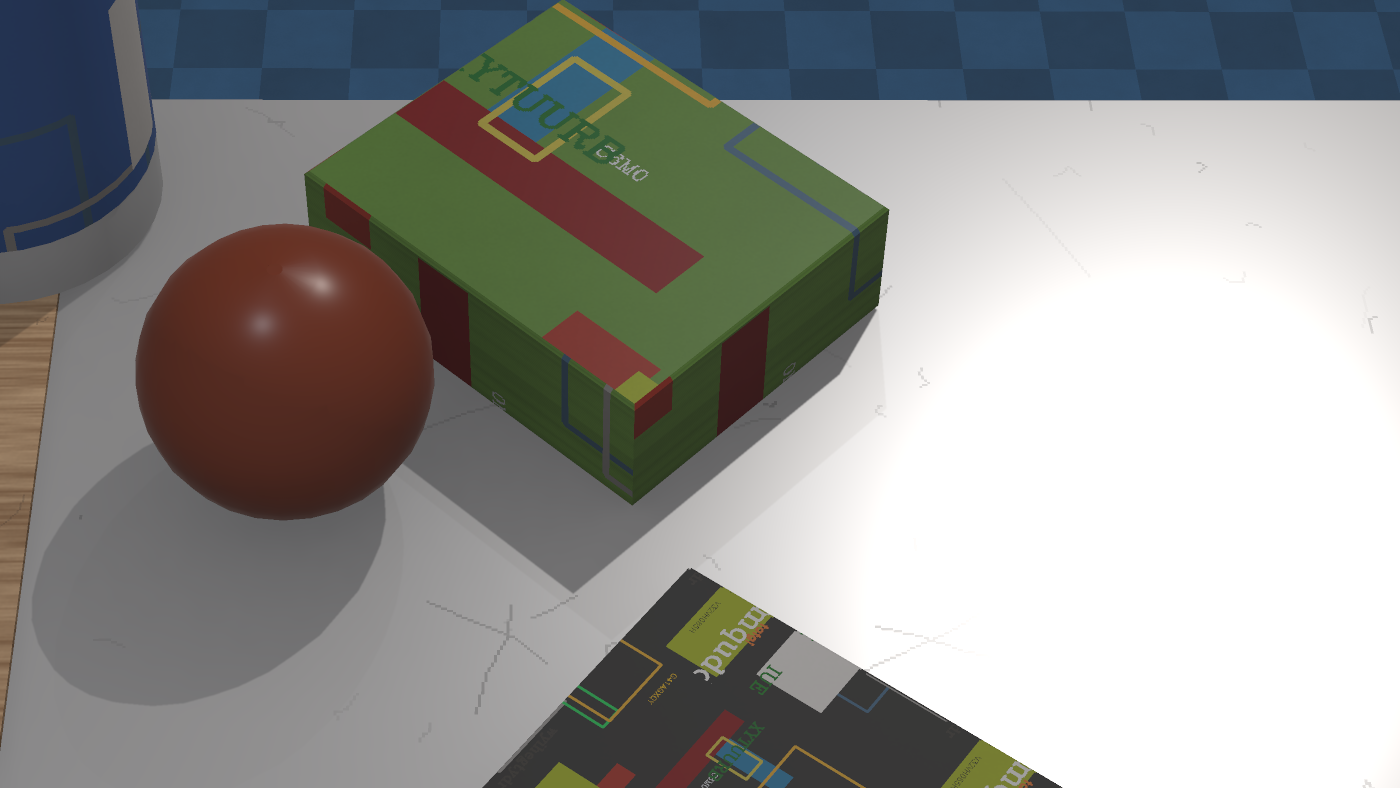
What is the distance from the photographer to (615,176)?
23.73 inches

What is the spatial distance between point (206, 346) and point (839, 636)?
131mm

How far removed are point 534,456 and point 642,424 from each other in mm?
34

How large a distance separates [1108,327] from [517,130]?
130 millimetres

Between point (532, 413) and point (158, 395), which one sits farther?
point (532, 413)

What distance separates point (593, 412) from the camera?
0.573 metres

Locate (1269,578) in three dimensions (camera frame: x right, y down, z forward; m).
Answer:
(0.111, 0.036, 0.577)

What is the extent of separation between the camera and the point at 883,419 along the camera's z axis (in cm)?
60.1

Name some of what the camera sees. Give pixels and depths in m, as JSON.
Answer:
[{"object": "box", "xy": [605, 244], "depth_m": 0.590}]

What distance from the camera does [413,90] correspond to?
176.7cm

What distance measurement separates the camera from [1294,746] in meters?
0.551

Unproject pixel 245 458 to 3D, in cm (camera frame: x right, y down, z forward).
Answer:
(-8.4, 1.2, 54.4)

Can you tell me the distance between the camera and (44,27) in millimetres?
565

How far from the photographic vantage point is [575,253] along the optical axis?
1.929ft

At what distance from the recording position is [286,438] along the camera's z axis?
54.1 centimetres

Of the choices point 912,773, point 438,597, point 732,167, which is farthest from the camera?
point 732,167

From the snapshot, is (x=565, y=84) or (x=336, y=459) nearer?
(x=336, y=459)

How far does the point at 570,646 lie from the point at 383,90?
123.8 centimetres
